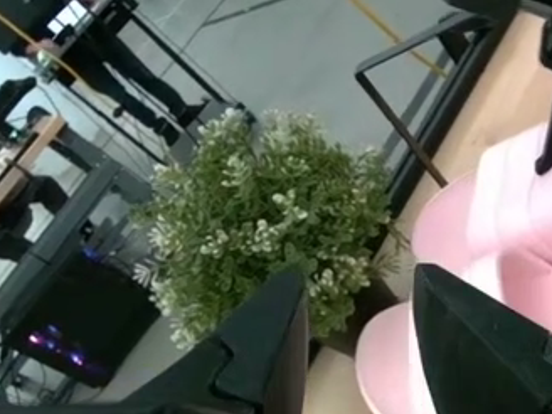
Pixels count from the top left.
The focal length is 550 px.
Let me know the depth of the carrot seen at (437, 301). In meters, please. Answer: carrot not found
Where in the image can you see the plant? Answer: (266, 222)
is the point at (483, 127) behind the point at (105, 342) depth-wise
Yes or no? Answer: no
